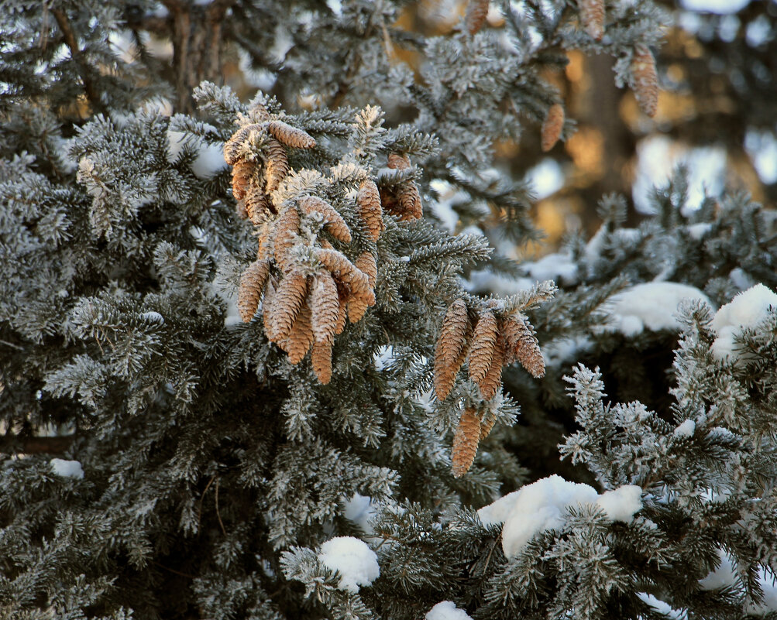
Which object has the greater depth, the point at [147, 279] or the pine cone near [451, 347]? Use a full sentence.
Comparing the pine cone near [451, 347] and the point at [147, 279], the more distant object is the point at [147, 279].
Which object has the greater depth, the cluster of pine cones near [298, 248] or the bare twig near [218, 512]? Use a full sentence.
Comparing the bare twig near [218, 512] and the cluster of pine cones near [298, 248], the more distant object is the bare twig.
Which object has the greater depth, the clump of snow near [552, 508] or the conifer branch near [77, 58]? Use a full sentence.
Comparing the conifer branch near [77, 58] and the clump of snow near [552, 508], the more distant object is the conifer branch.
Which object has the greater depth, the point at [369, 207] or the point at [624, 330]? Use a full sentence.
Comparing the point at [624, 330] and the point at [369, 207], the more distant object is the point at [624, 330].
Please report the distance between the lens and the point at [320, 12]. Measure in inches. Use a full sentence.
The estimated depth of the point at [320, 12] from the camera is 53.3 inches.
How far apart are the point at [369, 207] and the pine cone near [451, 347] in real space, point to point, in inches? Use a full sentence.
Between the point at [369, 207] and the pine cone near [451, 347], the distance is 5.0 inches.
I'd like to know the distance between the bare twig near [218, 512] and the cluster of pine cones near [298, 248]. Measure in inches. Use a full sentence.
The distance of the bare twig near [218, 512] from the cluster of pine cones near [298, 248] is about 13.8 inches.
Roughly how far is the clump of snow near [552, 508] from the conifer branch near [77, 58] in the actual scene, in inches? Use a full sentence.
Taking depth into account, the clump of snow near [552, 508] and the conifer branch near [77, 58] are 30.0 inches apart.
